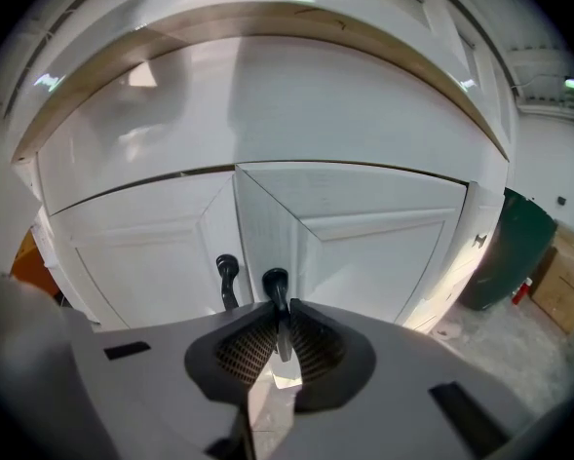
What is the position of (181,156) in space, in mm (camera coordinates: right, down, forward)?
(-68, -47, 77)

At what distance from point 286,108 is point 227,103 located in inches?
1.41

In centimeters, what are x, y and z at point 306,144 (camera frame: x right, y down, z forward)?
(1.3, -5.5, 8.6)

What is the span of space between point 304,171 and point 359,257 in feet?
0.316

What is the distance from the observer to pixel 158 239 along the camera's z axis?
3.85 inches

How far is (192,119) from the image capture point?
0.068 meters

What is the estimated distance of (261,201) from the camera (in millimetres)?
98

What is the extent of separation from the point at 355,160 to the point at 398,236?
3.67 inches

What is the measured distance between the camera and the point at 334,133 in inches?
3.32

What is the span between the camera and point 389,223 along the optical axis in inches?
4.78

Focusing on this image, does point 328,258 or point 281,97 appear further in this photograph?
point 328,258

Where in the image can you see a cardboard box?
(564, 279)

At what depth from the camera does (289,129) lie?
80 mm

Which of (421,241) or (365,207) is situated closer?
(365,207)

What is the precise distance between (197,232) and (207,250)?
0.017 metres

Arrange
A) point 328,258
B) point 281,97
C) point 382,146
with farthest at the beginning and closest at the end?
point 328,258, point 382,146, point 281,97

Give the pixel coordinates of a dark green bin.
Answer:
(506, 240)

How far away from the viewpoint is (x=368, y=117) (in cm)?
8.1

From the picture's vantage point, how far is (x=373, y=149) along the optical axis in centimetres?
9.2
